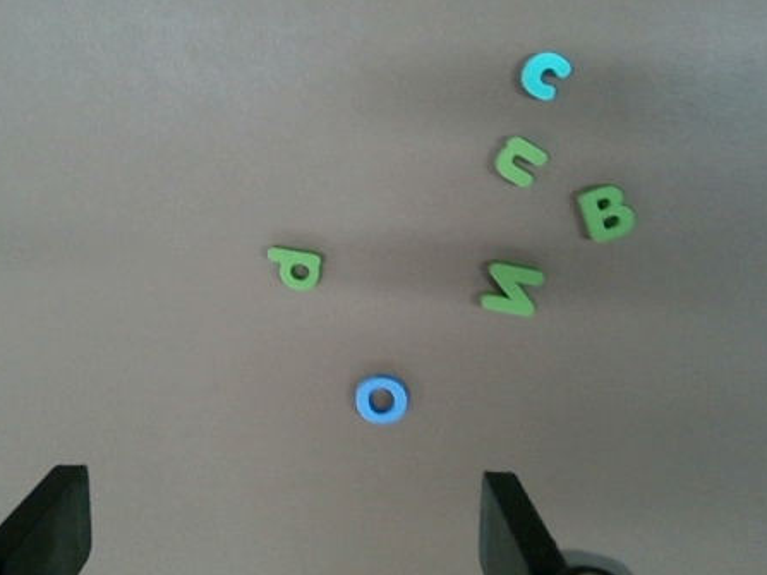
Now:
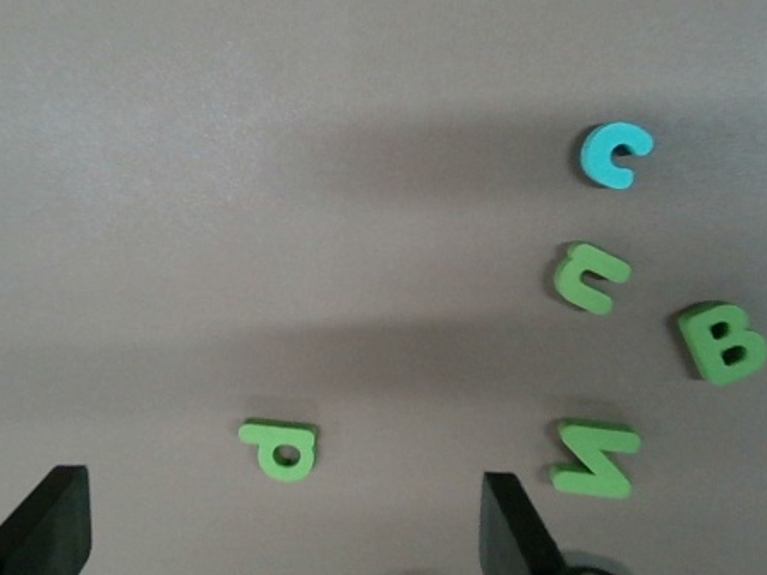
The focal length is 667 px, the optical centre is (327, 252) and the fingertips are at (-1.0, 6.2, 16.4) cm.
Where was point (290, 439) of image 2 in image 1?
[303, 260]
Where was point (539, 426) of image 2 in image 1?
[476, 264]
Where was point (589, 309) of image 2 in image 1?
[517, 183]
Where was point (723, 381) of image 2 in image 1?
[603, 240]
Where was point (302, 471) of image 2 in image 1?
[310, 283]
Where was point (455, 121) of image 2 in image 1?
[435, 44]
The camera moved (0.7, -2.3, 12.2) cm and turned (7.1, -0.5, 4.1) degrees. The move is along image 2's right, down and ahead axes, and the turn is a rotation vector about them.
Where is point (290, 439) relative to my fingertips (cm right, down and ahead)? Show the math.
In image 1: (303, 260)
Lens distortion: small
Corrected for the turn = (303, 260) rotated by (-7.1, 0.5, -4.1) degrees = (312, 345)
Parallax in y = 345 − 439 = -94 px
Pixels from centre = 345 − 252 = 93 px
Depth = (focal length × move down − pixels from centre × move ahead) / parallax = (667 × (-2.3) − 93 × 12.2) / (-94) = (-1534.1 − 1134.6) / (-94) = -2668.7 / (-94) = 28.4 cm
Right of the camera = (x − centre x) × depth / focal length = (290 − 327) × 28.4 / 667 = -1.6 cm
Down from the camera = (y − centre y) × depth / focal length = (439 − 252) × 28.4 / 667 = 8.0 cm
Offset = (right, down, depth) − fingertips = (-1.6, 8.0, 28.4) − (-1.0, 6.2, 16.4) = (-0.6, 1.8, 12.0) cm
Is that point where the fingertips would close? no
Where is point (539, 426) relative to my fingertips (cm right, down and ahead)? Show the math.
In image 1: (476, 264)
Lens distortion: small
Corrected for the turn = (476, 264) rotated by (-7.1, 0.5, -4.1) degrees = (487, 336)
Parallax in y = 336 − 426 = -90 px
Pixels from centre = 336 − 252 = 84 px
Depth = (focal length × move down − pixels from centre × move ahead) / parallax = (667 × (-2.3) − 84 × 12.2) / (-90) = (-1534.1 − 1024.8) / (-90) = -2558.9 / (-90) = 28.4 cm
Right of the camera = (x − centre x) × depth / focal length = (539 − 327) × 28.4 / 667 = 9.0 cm
Down from the camera = (y − centre y) × depth / focal length = (426 − 252) × 28.4 / 667 = 7.4 cm
Offset = (right, down, depth) − fingertips = (9.0, 7.4, 28.4) − (-1.0, 6.2, 16.4) = (10.0, 1.2, 12.0) cm
Is that point where the fingertips would close? no
